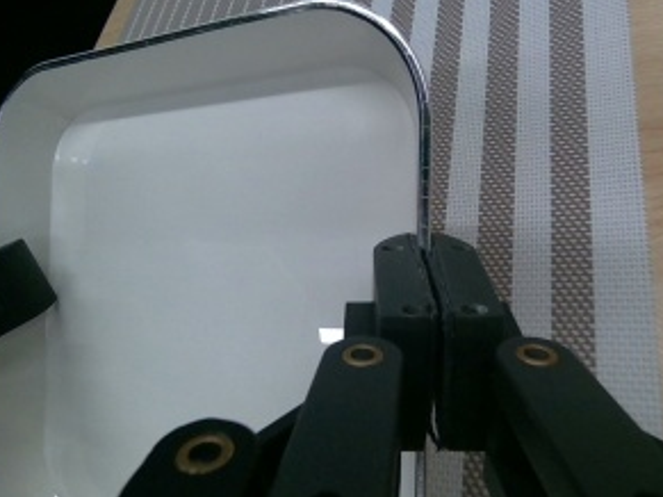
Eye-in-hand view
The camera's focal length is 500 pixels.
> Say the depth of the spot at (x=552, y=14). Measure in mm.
174
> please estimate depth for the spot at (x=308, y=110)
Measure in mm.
161
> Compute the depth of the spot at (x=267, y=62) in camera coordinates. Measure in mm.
163
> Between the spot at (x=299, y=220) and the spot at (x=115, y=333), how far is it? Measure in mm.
79
